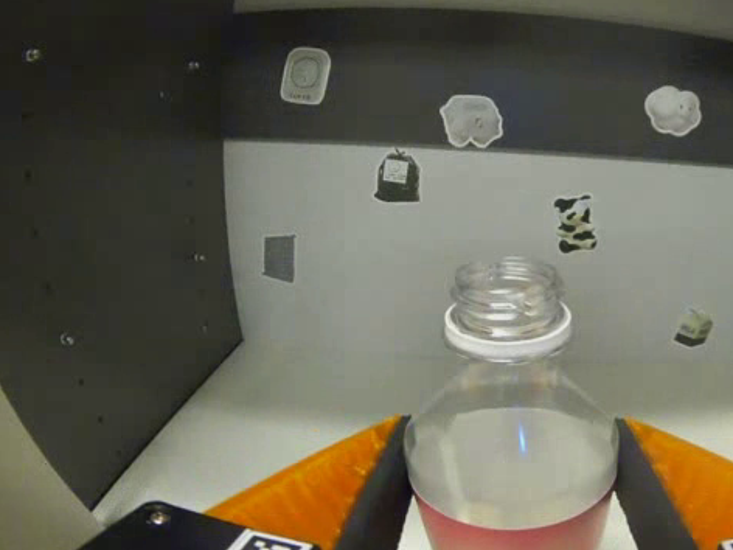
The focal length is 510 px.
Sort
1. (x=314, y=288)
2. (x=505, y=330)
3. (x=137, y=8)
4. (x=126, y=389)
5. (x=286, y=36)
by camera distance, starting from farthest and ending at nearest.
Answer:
(x=314, y=288) → (x=286, y=36) → (x=126, y=389) → (x=137, y=8) → (x=505, y=330)

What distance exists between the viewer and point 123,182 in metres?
0.271

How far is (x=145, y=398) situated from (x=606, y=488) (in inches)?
11.27

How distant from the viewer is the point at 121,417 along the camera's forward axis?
27.4 cm

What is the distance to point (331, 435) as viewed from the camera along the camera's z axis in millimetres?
323

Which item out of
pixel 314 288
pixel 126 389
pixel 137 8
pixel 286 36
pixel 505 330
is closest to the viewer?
pixel 505 330

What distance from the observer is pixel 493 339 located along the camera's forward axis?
0.110 m

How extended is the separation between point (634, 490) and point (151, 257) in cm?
30.3

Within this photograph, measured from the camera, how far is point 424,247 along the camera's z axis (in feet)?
1.232

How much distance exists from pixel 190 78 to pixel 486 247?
0.860 feet

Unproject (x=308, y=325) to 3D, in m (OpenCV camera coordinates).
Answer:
(-0.052, 0.050, 0.433)

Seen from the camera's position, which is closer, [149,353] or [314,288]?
[149,353]

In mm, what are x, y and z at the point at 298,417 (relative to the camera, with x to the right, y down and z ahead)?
(-53, 115, 345)

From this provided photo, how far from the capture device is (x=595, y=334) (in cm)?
37.2

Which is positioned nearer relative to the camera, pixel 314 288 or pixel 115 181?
pixel 115 181

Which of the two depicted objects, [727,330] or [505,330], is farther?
[727,330]

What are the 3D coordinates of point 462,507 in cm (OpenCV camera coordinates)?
(1.9, 6.8, 11.4)

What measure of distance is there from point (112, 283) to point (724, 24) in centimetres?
45.8

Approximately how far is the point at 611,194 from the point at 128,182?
328 millimetres

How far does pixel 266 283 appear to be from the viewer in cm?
42.6

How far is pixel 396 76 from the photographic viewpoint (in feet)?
1.077

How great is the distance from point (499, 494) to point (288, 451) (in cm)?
22.5

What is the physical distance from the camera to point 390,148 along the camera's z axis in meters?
0.351
